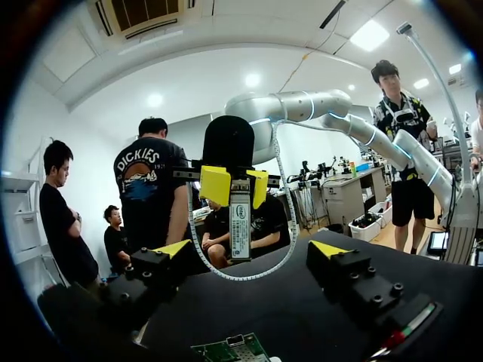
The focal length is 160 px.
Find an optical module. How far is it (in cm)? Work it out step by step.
Pixel: (240, 220)
Edge pixels: (229, 217), (250, 217)
Span in the image = 250 − 229 = 21 px
True span ≈ 1.4 cm
Distance = focal length × true span / span in the image = 160 × 1.4 / 21 = 10.7 cm
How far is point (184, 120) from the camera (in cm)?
275.9
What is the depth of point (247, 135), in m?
0.210
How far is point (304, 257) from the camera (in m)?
0.456
